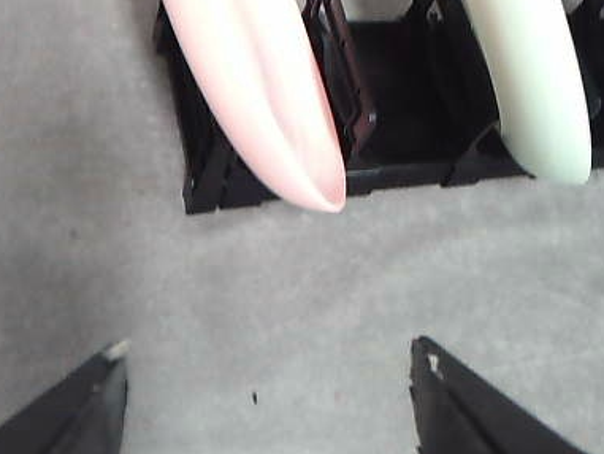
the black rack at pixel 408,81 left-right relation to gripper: right
